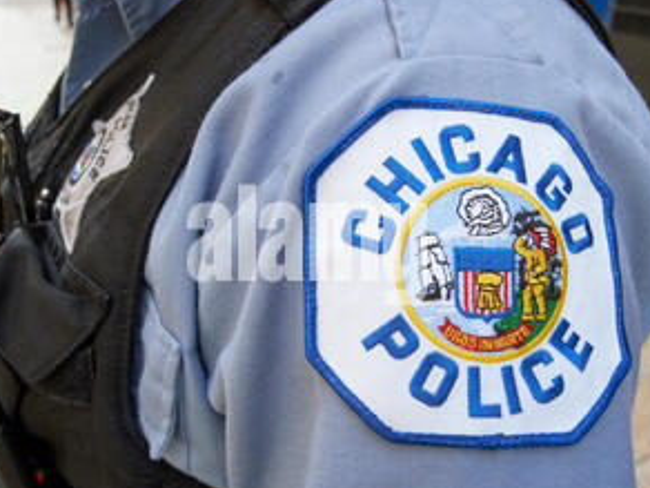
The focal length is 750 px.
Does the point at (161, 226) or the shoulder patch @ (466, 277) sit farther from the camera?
The point at (161, 226), I'd say.
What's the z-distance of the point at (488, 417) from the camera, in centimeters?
21.8cm.
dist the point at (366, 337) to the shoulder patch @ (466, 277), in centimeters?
approx 3.4cm
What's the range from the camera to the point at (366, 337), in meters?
Roughly 0.218m from the viewpoint.
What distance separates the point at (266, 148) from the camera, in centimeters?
Roughly 24.7cm from the viewpoint.
